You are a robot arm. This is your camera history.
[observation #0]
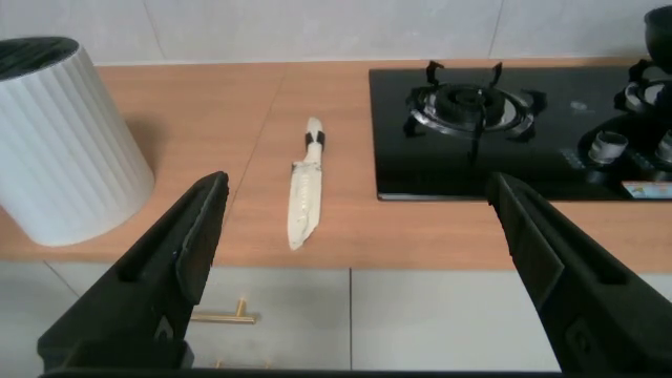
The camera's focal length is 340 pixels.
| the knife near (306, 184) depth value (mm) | 466 |
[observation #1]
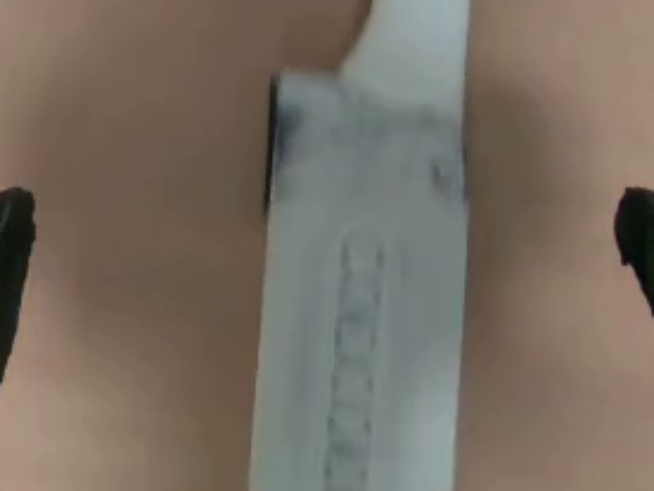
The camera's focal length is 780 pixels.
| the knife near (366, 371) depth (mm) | 179 |
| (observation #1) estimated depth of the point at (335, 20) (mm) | 204 |
